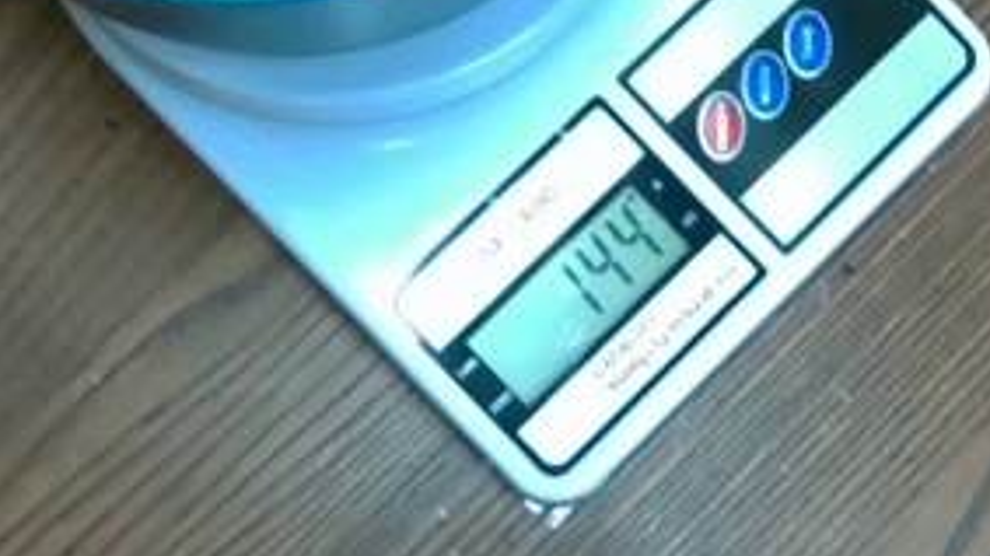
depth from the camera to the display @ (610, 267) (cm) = 25
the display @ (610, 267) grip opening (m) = 0.02
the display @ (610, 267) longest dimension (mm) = 50
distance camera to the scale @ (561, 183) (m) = 0.26
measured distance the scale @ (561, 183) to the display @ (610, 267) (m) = 0.02
